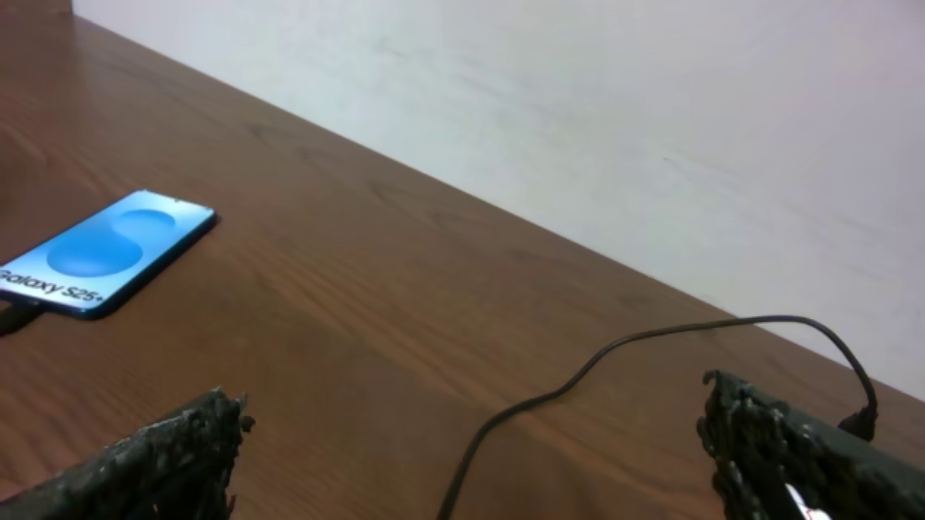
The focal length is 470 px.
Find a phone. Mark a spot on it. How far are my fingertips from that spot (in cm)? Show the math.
Where the fingertips would meet: at (456, 430), depth ≈ 9.5 cm
Phone: at (78, 275), depth ≈ 31.3 cm
Forward = object depth - fingertip depth = 31.3 - 9.5 = 21.8 cm
Right of the fingertips ≈ -25.5 cm
Down from the fingertips ≈ -2.3 cm
Distance = sqrt(forward^2 + right^2 + down^2) = sqrt(21.8^2 + (-25.5)^2 + (-2.3)^2) = 33.6 cm
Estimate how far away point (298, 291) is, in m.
0.378
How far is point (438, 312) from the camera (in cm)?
40.4
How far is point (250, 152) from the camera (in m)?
0.567
